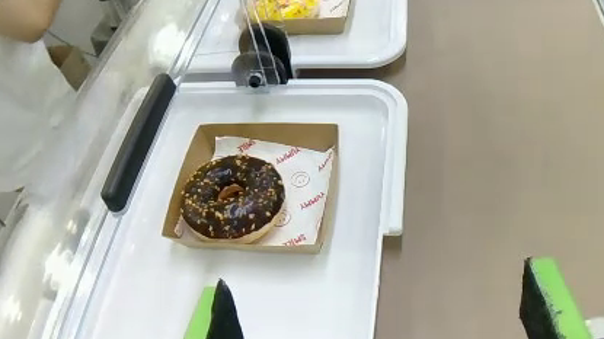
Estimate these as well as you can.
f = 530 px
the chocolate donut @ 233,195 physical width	8.9 centimeters.
